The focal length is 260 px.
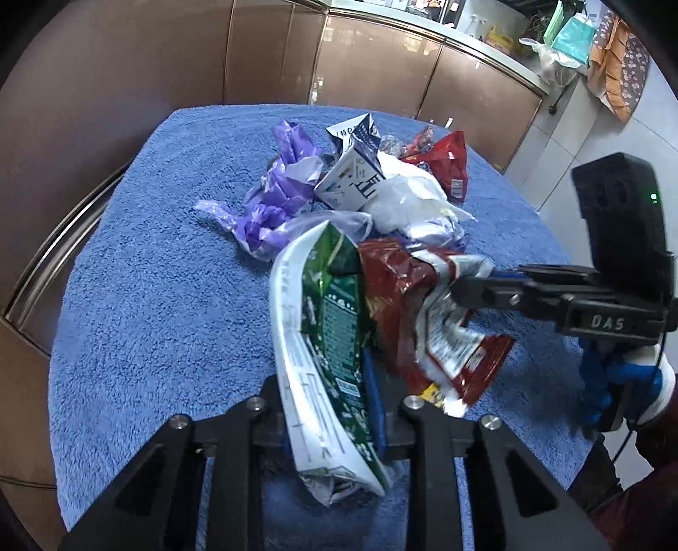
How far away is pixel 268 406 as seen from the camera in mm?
76

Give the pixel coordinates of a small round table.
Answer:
[106,424]

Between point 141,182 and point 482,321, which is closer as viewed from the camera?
point 482,321

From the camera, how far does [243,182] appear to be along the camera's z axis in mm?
212

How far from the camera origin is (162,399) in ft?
0.34

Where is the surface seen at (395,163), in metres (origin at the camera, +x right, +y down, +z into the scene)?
(0.058, -0.116, 0.224)

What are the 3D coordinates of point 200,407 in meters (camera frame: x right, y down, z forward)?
(-0.067, 0.061, 0.107)

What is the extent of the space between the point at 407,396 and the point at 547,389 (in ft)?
0.55

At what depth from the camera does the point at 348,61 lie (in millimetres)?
717

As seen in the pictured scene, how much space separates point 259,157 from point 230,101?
37.9 centimetres

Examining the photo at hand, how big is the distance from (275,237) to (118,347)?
119 mm

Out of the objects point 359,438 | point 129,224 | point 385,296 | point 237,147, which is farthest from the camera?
point 237,147

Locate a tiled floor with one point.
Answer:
[571,140]

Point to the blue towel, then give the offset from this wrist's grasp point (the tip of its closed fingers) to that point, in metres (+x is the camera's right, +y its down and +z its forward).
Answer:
(160, 297), offset (-0.107, -0.027, 0.004)

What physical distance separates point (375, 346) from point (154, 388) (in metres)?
0.12

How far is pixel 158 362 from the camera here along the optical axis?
0.11 meters

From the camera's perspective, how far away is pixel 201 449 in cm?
6.2

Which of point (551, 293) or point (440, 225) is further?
point (440, 225)

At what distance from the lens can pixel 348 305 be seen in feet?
0.35

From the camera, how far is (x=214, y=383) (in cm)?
11.6
